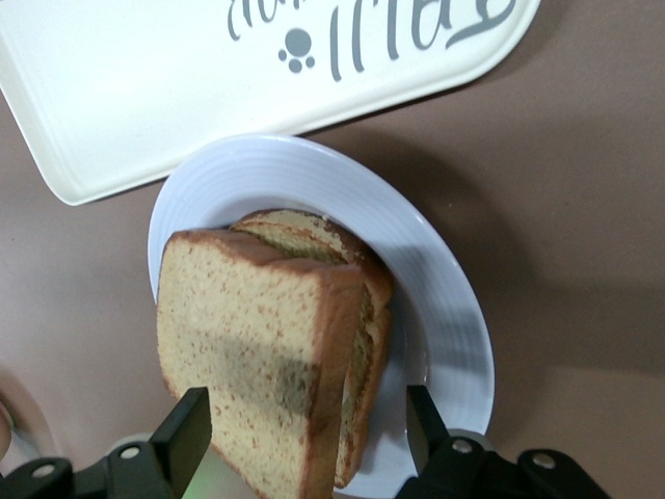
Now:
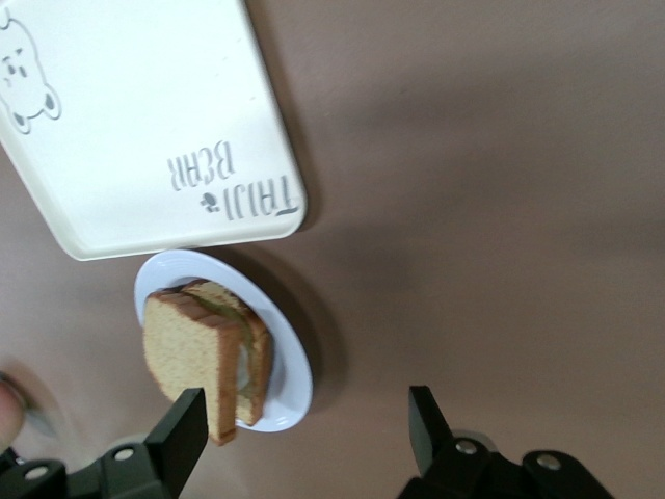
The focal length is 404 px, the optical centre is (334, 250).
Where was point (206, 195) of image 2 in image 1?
[291, 36]
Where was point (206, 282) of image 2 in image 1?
[277, 210]
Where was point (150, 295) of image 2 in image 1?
[171, 238]
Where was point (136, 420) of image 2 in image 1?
hidden
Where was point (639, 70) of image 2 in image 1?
out of view
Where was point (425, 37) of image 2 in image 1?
out of view
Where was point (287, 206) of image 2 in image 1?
[480, 14]
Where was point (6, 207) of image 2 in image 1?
out of view
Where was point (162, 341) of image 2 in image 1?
[190, 318]
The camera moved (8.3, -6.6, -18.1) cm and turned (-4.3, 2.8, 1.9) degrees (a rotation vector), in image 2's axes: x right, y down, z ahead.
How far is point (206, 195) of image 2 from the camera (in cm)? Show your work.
In image 1: (291, 36)
Lens distortion: small
Corrected for the turn = (291, 36) rotated by (4.3, -2.8, -1.9) degrees = (261, -4)
Parallax in y = -4 - 195 = -199 px
Pixels from centre = -4 - 250 = -254 px
Depth = (focal length * move down - pixels from centre * move ahead) / parallax = (404 * (-6.6) - (-254) * (-18.1)) / (-199) = (-2666.4 - 4597.4) / (-199) = -7263.8 / (-199) = 36.5 cm
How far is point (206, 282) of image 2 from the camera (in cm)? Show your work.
In image 1: (277, 210)
Lens distortion: small
Corrected for the turn = (277, 210) rotated by (4.3, -2.8, -1.9) degrees = (254, 181)
Parallax in y = 181 - 282 = -101 px
Pixels from centre = 181 - 250 = -69 px
Depth = (focal length * move down - pixels from centre * move ahead) / parallax = (404 * (-6.6) - (-69) * (-18.1)) / (-101) = (-2666.4 - 1248.9) / (-101) = -3915.3 / (-101) = 38.8 cm
